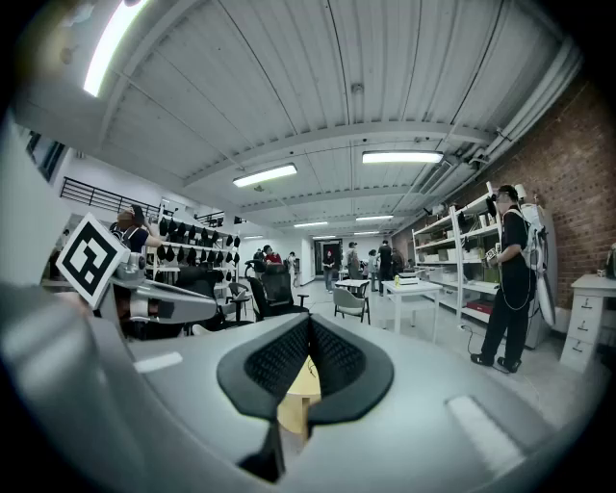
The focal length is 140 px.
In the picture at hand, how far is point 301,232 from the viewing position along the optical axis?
5.137 metres

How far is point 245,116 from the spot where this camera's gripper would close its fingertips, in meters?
2.197

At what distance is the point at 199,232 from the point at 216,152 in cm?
155.2

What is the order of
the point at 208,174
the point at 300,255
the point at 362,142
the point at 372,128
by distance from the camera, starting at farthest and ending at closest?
the point at 300,255, the point at 208,174, the point at 362,142, the point at 372,128

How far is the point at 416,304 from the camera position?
4.721ft

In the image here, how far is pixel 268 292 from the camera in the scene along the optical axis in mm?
2114

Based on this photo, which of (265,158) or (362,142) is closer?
(362,142)

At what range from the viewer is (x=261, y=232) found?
16.909 feet

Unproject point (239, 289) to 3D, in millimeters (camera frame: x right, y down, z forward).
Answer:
(-1736, 1128, 3177)

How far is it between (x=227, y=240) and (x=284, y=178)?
1915 mm

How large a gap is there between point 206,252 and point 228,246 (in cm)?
62.7

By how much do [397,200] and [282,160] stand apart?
3373mm

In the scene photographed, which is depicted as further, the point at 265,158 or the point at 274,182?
the point at 274,182

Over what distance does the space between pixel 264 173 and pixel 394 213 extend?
4246mm

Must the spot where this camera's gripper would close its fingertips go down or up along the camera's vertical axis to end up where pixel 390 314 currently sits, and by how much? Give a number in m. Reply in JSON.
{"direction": "down", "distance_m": 1.382}

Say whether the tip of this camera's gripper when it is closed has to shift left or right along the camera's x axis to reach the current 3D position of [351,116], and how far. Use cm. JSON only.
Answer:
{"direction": "right", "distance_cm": 51.1}

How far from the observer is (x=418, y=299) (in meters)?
1.580

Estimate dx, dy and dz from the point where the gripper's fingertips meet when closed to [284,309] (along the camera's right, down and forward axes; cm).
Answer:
(-38.9, 92.8, 187.7)

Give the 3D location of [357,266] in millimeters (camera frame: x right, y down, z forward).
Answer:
(1317, 683, 4012)

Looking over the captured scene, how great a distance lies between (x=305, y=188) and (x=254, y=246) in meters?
3.370

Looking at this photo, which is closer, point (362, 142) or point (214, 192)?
point (362, 142)

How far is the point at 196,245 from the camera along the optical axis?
245.6 centimetres

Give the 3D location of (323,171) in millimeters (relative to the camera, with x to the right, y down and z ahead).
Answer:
(242, -1389, 2682)

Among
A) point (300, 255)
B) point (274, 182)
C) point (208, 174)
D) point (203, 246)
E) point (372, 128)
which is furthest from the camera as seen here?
point (300, 255)

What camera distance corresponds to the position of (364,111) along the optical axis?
134.2 centimetres

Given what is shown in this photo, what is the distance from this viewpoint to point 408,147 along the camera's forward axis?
1.821 metres

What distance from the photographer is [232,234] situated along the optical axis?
3.255 m
